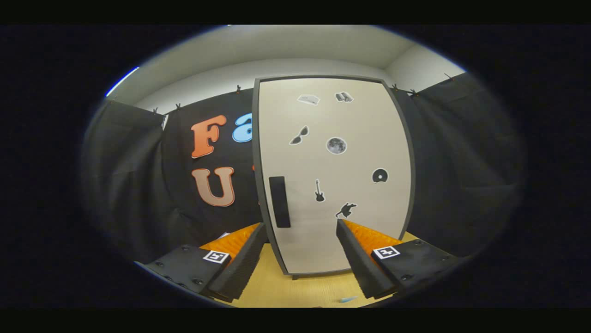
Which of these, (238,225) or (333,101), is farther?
(238,225)

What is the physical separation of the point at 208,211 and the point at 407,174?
101.6 cm

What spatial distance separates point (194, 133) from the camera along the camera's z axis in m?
0.825

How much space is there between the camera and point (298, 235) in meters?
0.345

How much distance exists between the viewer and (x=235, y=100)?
85.8 centimetres

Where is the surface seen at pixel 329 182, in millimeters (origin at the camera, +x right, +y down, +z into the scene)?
(66, 25, 327)

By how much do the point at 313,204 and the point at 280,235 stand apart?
0.125 meters

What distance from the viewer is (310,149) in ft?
1.072

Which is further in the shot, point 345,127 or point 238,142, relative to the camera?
point 238,142

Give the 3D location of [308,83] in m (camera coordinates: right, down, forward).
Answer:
(0.025, -0.269, 0.336)

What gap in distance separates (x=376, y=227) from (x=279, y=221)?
25.4cm

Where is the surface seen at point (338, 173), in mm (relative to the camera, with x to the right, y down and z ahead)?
(87, 2, 327)

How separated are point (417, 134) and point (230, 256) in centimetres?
134.7

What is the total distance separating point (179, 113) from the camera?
836 millimetres

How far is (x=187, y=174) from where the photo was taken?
31.65 inches

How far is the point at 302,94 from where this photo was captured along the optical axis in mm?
333

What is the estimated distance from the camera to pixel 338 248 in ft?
1.158

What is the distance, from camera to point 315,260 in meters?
0.363

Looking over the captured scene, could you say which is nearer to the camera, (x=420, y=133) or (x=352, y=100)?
(x=352, y=100)

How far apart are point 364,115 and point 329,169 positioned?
0.602 feet

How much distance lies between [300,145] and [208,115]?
905 mm
